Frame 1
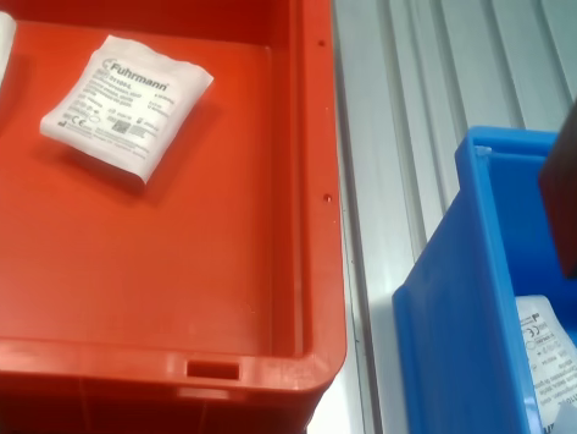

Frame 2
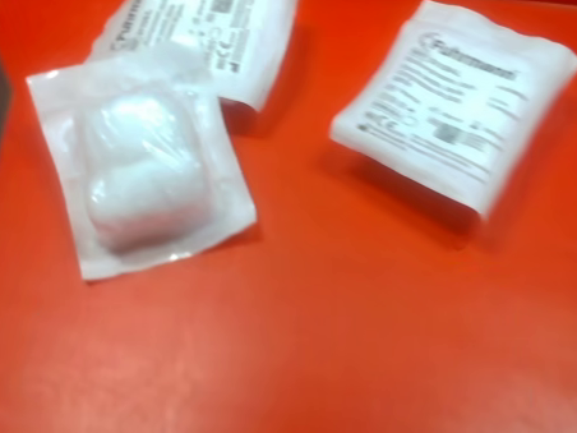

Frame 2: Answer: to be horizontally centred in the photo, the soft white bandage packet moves left.
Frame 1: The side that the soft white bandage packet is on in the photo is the left.
